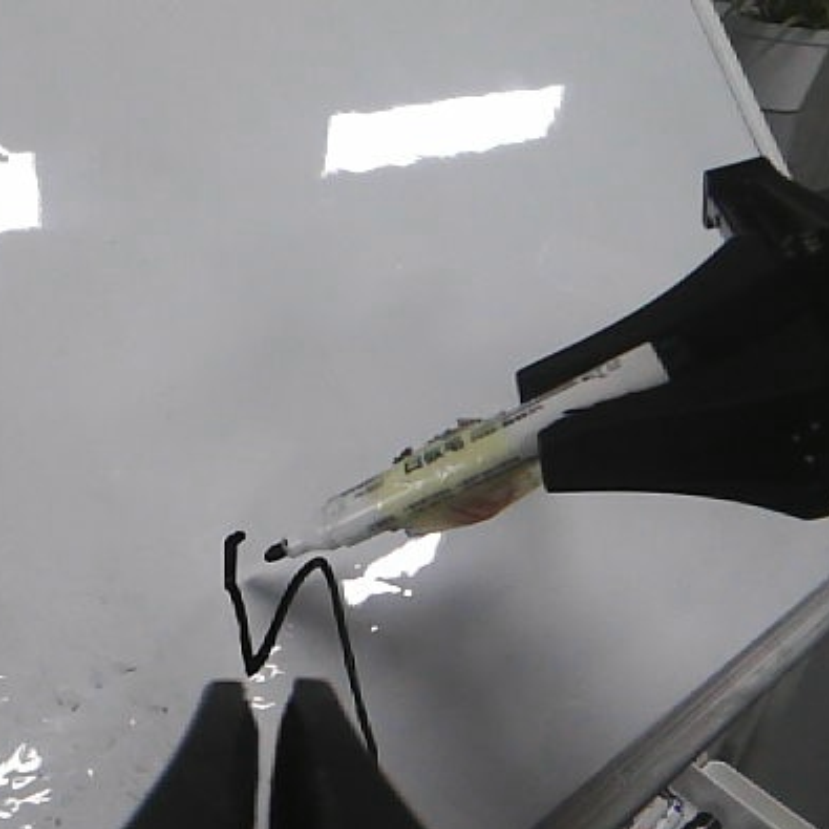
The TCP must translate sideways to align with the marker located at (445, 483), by 50 mm to the right.
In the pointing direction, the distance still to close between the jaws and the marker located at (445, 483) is 164 mm.
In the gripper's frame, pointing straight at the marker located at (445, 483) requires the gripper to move down.
